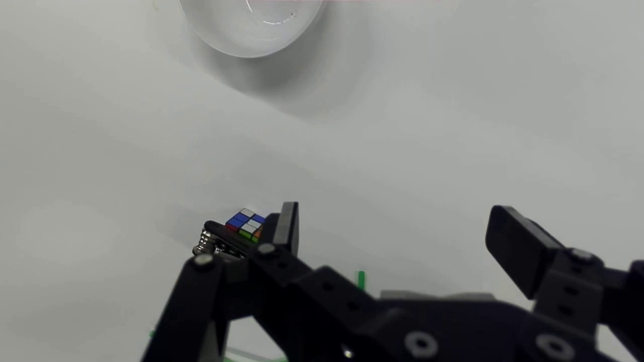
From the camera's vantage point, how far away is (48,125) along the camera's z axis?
19.56 inches

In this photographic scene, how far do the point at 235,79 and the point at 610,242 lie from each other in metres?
0.46

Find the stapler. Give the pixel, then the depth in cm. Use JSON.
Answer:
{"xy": [226, 237], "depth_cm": 38.6}

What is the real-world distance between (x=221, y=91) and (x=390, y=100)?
207mm

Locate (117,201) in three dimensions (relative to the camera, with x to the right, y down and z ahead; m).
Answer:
(-0.291, 0.030, 0.502)

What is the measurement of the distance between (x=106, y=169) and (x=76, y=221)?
0.11 m

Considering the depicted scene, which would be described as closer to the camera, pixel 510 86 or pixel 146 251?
pixel 510 86

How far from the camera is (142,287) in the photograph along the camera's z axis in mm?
531

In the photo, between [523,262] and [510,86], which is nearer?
[523,262]

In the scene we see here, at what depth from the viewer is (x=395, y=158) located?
403 millimetres

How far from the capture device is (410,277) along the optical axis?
0.44m

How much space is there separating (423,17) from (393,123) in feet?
0.37

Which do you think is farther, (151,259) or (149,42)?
(151,259)

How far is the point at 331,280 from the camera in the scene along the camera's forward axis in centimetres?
9.5

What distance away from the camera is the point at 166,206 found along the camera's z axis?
1.594ft

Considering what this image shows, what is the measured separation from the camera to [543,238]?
126 mm

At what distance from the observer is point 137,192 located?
1.612 feet

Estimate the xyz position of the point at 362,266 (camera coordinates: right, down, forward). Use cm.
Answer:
(5.9, 11.1, 44.5)
